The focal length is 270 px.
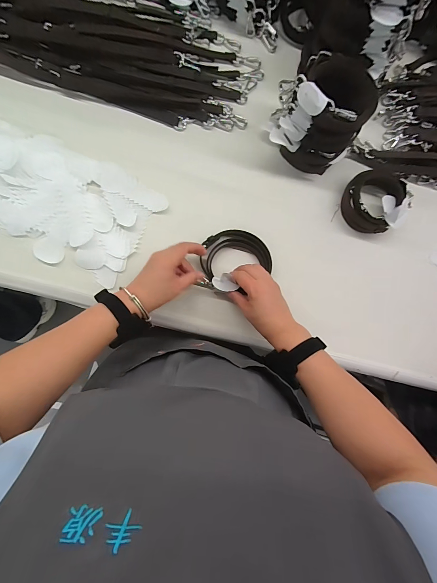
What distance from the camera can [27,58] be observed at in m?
0.457

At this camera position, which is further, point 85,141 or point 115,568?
point 85,141

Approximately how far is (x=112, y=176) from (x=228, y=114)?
0.788 feet

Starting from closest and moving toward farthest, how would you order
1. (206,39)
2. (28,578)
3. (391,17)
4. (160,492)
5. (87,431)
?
(28,578), (160,492), (87,431), (391,17), (206,39)

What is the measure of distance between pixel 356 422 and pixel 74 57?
27.32 inches

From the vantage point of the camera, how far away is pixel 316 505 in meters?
0.187

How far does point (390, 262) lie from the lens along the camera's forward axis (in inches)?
22.25

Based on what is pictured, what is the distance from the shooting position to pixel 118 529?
0.471ft

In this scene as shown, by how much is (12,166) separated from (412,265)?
2.444 ft

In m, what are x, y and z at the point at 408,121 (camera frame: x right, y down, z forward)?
(0.372, -0.334, 0.539)

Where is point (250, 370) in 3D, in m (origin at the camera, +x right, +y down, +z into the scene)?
(0.043, 0.107, 0.373)

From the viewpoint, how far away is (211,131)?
504mm

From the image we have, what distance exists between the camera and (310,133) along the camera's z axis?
1.465 ft

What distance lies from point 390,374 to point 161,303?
0.445 meters

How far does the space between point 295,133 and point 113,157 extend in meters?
0.312

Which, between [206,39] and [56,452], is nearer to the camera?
[56,452]

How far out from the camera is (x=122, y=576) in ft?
0.417

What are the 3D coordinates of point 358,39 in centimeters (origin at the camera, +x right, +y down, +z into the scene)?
(21.5, -38.6, 42.1)

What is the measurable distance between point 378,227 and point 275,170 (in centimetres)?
21.7

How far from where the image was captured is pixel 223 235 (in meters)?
0.487

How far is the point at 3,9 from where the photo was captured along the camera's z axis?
439 millimetres

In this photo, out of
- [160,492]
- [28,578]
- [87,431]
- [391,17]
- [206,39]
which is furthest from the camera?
[206,39]

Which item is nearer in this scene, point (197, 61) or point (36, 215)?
point (36, 215)
